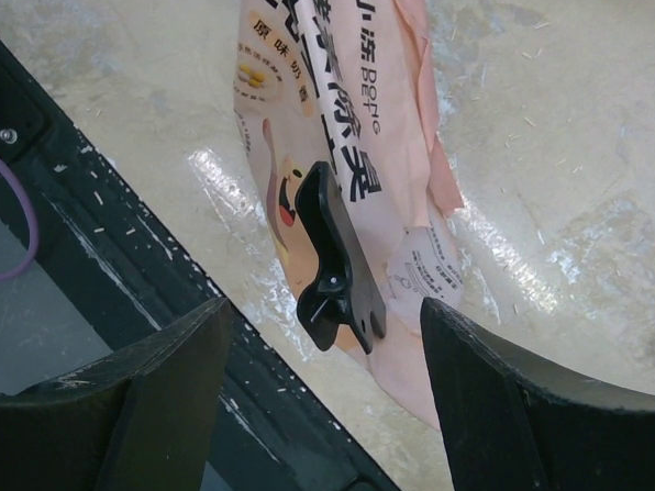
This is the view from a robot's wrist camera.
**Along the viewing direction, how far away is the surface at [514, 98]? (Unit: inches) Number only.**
13.3

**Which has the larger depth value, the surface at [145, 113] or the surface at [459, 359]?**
surface at [145, 113]

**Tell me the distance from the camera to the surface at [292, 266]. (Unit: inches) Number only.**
11.2

